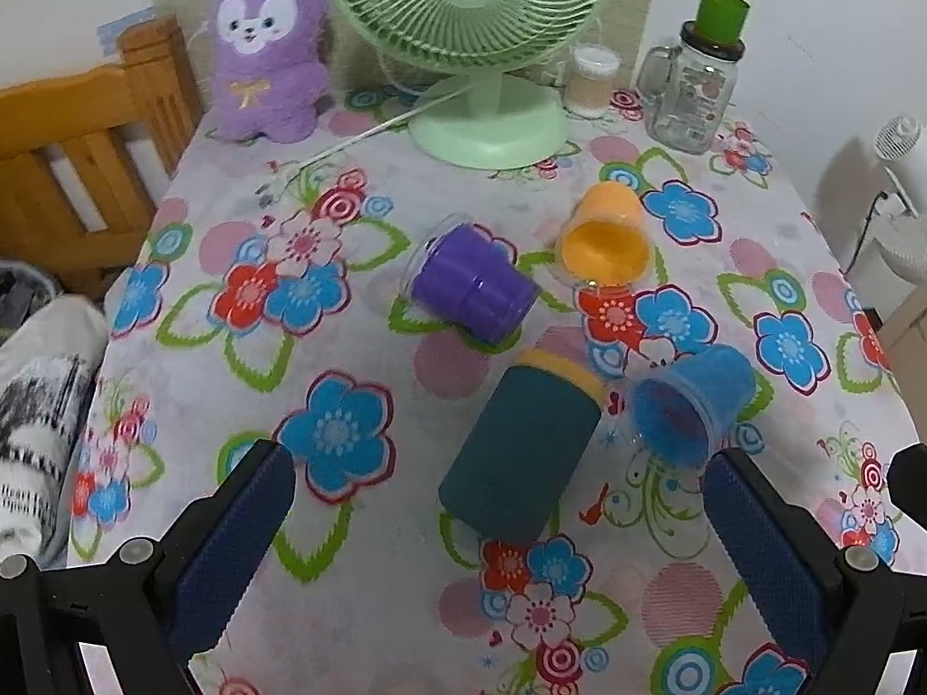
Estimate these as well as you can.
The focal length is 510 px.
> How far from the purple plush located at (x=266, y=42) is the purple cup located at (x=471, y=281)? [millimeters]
334
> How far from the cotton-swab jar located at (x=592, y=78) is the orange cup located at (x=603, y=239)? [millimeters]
235
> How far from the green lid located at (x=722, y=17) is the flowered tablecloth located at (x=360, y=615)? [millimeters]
582
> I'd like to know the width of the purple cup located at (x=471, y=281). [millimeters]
80
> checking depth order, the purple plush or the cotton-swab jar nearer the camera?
purple plush
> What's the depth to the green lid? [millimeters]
413
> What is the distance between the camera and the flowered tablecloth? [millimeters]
252
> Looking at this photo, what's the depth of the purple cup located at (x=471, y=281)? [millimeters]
336
